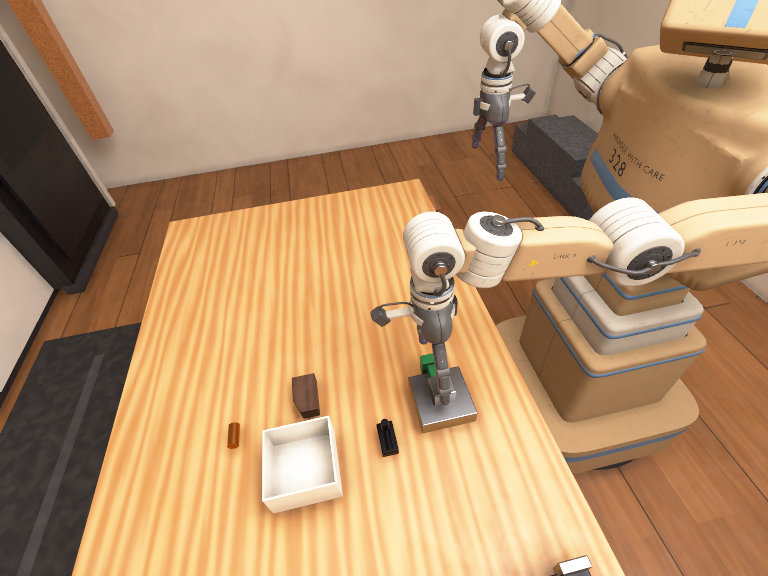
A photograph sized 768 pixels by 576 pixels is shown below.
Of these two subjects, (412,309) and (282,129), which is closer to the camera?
(412,309)

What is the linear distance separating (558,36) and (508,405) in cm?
78.0

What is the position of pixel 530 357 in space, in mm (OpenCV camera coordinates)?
(483, 229, 1342)

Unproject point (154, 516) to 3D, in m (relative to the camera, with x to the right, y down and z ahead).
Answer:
(-0.331, 0.329, 0.587)

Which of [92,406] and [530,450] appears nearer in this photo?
[530,450]

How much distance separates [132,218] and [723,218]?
9.179 ft

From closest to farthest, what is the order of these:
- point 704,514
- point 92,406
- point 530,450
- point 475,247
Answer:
point 475,247
point 530,450
point 704,514
point 92,406

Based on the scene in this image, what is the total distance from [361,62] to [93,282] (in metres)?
1.981

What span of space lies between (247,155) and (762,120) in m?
2.742

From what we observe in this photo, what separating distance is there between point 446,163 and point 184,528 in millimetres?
2501

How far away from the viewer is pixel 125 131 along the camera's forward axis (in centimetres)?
253.7

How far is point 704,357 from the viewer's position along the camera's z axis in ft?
5.083

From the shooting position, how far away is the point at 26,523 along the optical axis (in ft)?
4.238

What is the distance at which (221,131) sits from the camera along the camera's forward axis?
265.4 centimetres

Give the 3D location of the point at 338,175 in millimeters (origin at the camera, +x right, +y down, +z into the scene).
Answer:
(-298, -737, 2667)

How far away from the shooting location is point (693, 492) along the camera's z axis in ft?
4.043

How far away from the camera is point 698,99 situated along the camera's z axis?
2.185ft

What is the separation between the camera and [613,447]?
1164 millimetres

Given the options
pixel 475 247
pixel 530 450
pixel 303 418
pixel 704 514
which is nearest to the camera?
pixel 475 247

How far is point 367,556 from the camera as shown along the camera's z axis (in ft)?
1.754

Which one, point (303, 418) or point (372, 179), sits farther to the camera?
point (372, 179)

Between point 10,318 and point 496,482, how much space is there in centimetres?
206.8

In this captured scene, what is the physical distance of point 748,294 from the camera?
1.746 meters
